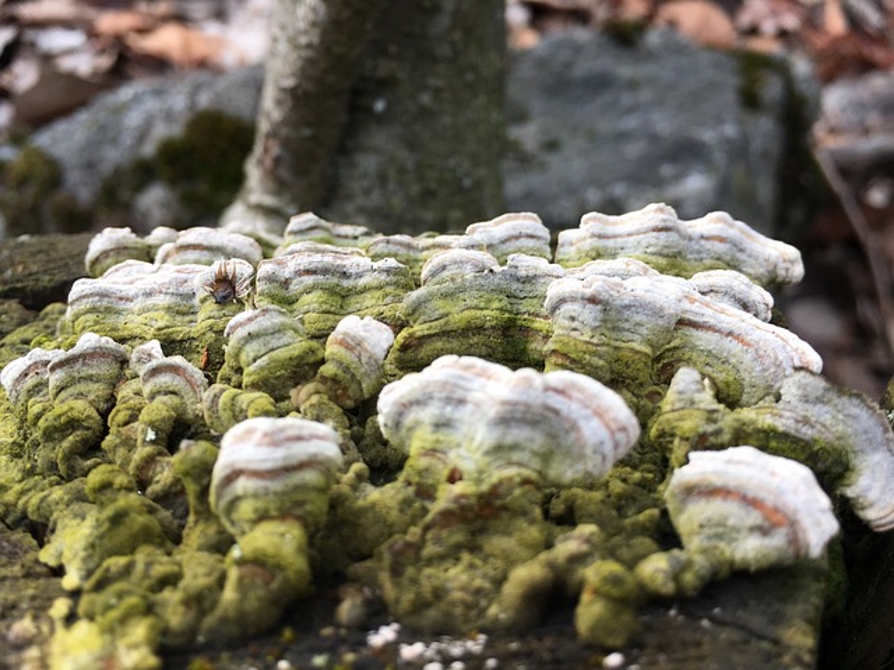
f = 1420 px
- Figure out the length of the dry fallen leaf at <179, 46>.
- 0.4 feet
- Quick one: depth of the gray rock at <640, 130>?
- 5.0 feet
